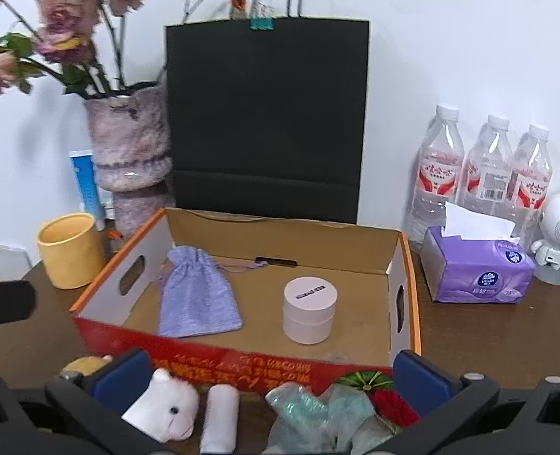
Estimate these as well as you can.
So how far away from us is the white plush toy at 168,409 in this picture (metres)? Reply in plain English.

The white plush toy at 168,409 lies at roughly 0.26 m from the camera.

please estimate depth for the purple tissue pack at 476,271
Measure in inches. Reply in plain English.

The camera sees the purple tissue pack at 476,271 at a depth of 16 in.

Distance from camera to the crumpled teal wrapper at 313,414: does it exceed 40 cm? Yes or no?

No.

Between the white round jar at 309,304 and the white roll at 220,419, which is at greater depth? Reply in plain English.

Of the white round jar at 309,304 and the white roll at 220,419, the more distant from the viewpoint is the white round jar.

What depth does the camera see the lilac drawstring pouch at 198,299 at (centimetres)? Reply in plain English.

The camera sees the lilac drawstring pouch at 198,299 at a depth of 43 cm.

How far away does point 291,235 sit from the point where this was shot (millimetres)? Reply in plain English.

From where the picture was taken, point 291,235 is about 492 mm away.

